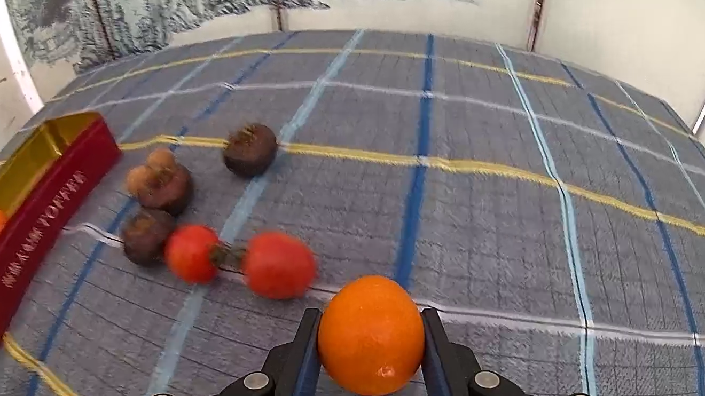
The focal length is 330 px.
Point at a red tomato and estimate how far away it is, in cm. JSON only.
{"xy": [278, 266], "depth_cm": 14.2}
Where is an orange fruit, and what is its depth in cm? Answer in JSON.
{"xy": [370, 328], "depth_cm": 9.8}
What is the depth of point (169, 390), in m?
0.125
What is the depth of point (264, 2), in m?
0.517
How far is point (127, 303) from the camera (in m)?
0.153
